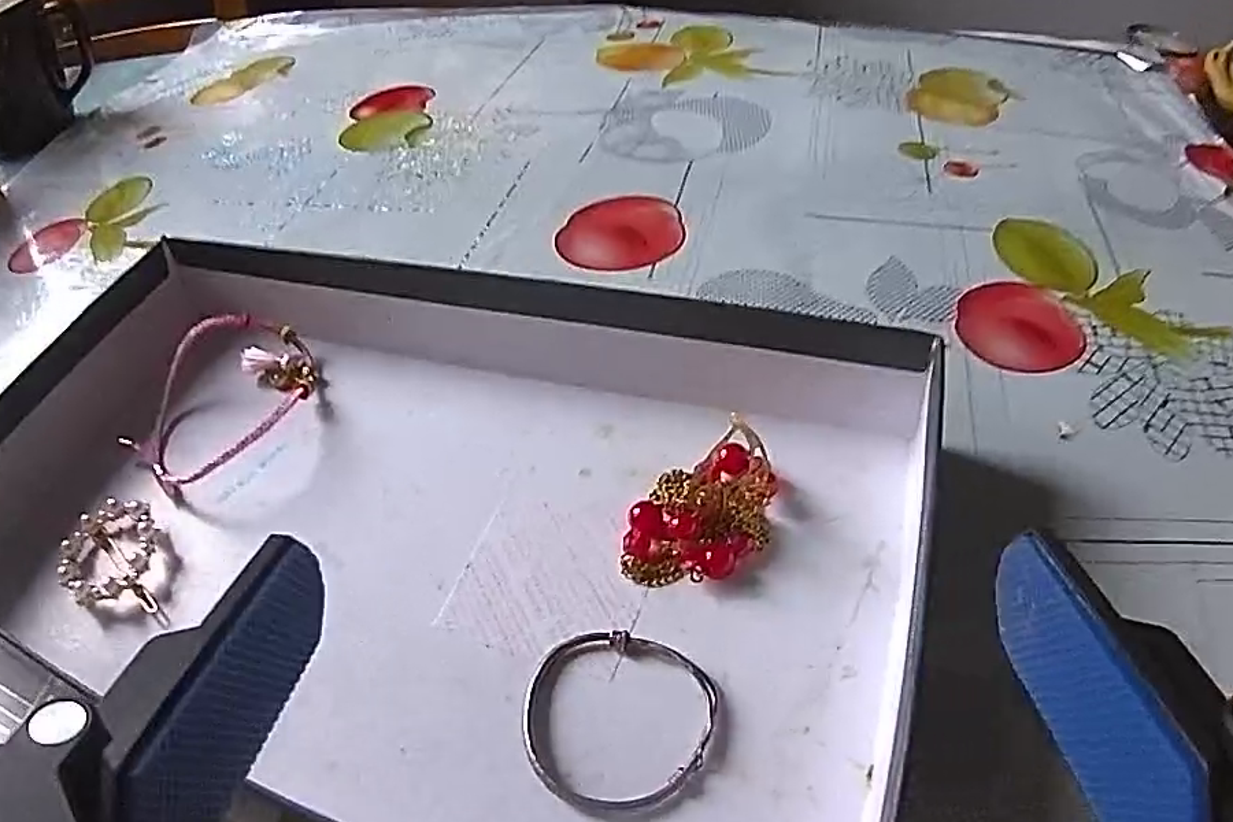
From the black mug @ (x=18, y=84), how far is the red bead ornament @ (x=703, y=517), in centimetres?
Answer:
59.3 cm
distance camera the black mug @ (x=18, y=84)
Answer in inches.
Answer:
18.9 in
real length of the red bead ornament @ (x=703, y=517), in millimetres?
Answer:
50 mm
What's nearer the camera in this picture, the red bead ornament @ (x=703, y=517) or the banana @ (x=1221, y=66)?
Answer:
the red bead ornament
